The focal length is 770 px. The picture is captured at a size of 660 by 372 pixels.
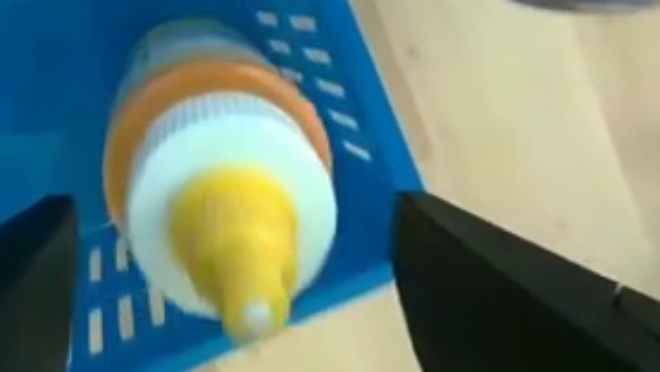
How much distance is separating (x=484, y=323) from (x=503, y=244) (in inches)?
0.45

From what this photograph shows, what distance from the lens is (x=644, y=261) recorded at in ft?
0.760

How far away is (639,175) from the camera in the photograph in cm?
22.4

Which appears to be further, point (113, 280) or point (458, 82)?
point (458, 82)

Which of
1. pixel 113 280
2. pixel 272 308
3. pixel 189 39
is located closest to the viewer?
pixel 272 308

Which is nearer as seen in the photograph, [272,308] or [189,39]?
[272,308]

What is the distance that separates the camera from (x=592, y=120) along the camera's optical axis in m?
0.216

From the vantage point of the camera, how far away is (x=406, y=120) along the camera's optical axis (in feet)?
0.672

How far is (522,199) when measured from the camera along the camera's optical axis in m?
0.218

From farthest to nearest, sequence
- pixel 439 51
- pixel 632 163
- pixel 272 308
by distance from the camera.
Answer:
pixel 632 163 > pixel 439 51 > pixel 272 308

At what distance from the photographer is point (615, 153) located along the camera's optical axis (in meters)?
0.220

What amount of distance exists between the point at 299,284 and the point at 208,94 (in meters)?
0.029

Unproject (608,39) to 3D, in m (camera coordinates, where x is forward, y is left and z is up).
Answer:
(0.210, -0.069, 0.038)

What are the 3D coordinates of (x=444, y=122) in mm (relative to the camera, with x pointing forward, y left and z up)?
(207, -28, 17)

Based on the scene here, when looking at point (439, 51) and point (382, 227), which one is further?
point (439, 51)

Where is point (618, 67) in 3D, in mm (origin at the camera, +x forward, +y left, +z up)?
(213, -72, 31)

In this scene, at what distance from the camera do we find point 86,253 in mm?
186

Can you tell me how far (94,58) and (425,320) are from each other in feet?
0.374

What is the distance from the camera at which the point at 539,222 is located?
0.727 ft

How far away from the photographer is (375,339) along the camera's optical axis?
0.727 feet

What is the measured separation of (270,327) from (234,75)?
0.042m

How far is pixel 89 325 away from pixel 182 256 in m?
0.080

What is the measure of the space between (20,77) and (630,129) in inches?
6.17
